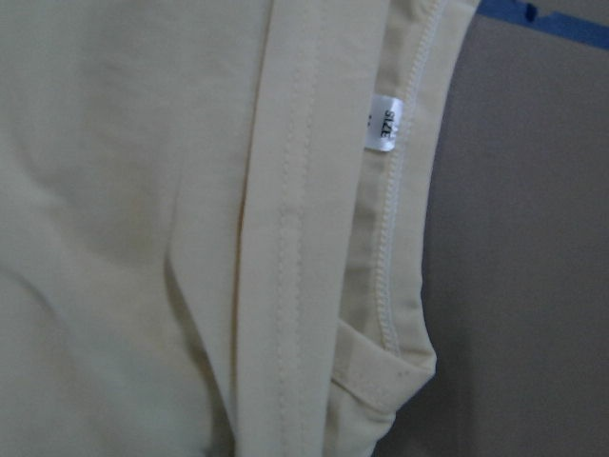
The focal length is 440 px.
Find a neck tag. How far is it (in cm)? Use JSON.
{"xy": [383, 123], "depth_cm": 15.5}
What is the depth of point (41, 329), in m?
0.13
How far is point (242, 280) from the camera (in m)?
0.13
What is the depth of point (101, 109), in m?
0.14
